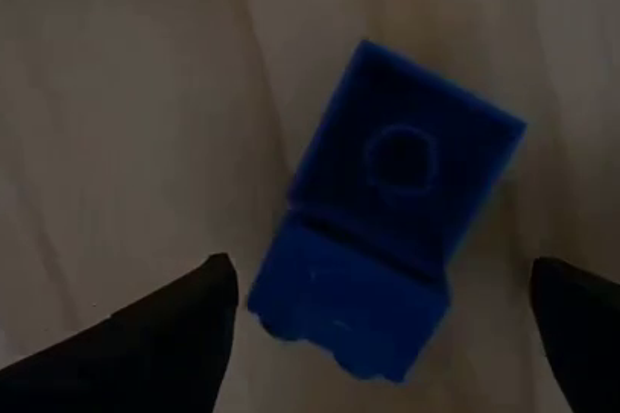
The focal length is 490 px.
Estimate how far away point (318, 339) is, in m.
0.086
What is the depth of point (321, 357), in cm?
12.3
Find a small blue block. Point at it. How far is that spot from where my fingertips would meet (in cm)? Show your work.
Where the fingertips would meet: pixel (393, 281), depth ≈ 11.0 cm
Small blue block: pixel (414, 145), depth ≈ 8.6 cm
Ahead = object depth - fingertip depth = 8.6 - 11.0 = -2.4 cm
Right of the fingertips ≈ 0.1 cm
Down from the fingertips ≈ -2.8 cm
Total distance = √(ahead² + right² + down²) = √((-2.4)² + 0.1² + (-2.8)²) = 3.7 cm
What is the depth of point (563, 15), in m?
0.097
